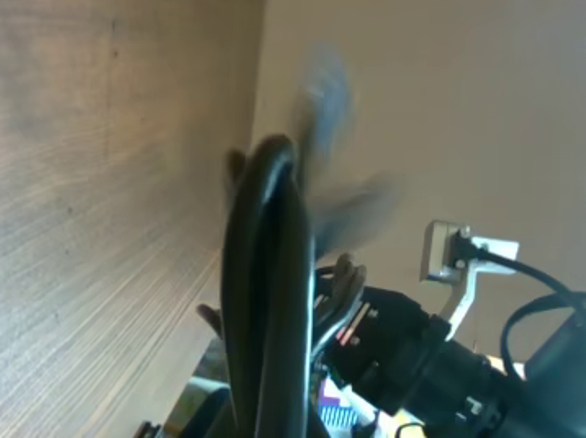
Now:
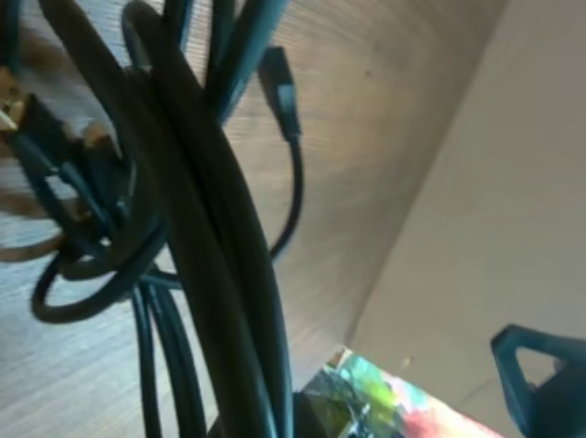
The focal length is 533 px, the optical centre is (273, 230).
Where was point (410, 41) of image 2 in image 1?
[158, 7]
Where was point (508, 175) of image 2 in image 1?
[324, 103]
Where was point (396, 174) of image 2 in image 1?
[209, 134]
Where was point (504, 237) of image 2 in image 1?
[338, 161]
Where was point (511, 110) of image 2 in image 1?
[309, 40]
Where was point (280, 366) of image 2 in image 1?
on the gripper
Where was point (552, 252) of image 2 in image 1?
[382, 163]
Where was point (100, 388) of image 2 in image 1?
out of view
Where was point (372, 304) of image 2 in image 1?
hidden
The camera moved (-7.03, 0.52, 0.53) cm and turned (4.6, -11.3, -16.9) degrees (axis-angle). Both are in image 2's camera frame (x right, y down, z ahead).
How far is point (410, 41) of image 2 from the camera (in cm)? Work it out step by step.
In image 1: (158, 7)
Lens distortion: small
Corrected for the turn = (158, 7) rotated by (-4.6, 11.3, 16.9) degrees = (326, 50)
Parallax in x = 326 - 410 = -84 px
Pixels from centre = 326 - 273 = 53 px
Depth = (focal length * move right - pixels from centre * move ahead) / parallax = (533 * (-7.03) - 53 * 0.53) / (-84) = (-3746.99 - 28.09) / (-84) = -3775.08 / (-84) = 44.9 cm
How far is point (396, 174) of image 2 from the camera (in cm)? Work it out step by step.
In image 1: (209, 134)
Lens distortion: small
Corrected for the turn = (209, 134) rotated by (-4.6, 11.3, 16.9) degrees = (337, 178)
Parallax in x = 337 - 396 = -59 px
Pixels from centre = 337 - 273 = 64 px
Depth = (focal length * move right - pixels from centre * move ahead) / parallax = (533 * (-7.03) - 64 * 0.53) / (-59) = (-3746.99 - 33.92) / (-59) = -3780.91 / (-59) = 64.1 cm
